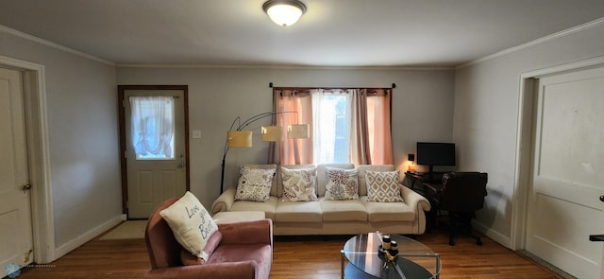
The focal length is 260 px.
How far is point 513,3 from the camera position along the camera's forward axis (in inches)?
72.8

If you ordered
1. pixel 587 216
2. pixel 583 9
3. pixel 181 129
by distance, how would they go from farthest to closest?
pixel 181 129 > pixel 587 216 > pixel 583 9

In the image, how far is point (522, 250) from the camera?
299cm

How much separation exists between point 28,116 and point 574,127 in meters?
5.37

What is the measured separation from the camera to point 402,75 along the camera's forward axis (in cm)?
401

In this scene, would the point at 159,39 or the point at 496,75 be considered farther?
the point at 496,75

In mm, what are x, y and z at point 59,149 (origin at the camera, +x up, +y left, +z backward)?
(-116, 2696, -2879)

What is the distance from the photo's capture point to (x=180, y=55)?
10.8 feet

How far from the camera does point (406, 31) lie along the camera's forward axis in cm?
243

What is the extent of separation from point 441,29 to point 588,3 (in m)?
0.93

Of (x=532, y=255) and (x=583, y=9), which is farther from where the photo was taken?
(x=532, y=255)

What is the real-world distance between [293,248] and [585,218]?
9.40 feet

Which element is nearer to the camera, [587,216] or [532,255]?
[587,216]

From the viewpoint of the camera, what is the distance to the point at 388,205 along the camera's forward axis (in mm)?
3246

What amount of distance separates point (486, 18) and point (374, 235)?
2164 millimetres

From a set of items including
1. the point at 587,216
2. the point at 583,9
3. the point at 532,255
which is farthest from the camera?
the point at 532,255

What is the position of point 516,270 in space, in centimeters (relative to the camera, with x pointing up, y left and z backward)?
(-132, -217, -261)

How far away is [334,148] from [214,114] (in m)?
1.90

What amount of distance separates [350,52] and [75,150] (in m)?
3.51

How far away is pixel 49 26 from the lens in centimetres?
232

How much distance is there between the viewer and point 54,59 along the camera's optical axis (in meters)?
2.80

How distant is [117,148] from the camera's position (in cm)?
382

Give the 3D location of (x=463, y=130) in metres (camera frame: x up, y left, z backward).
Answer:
(0.14, -2.42, -3.86)
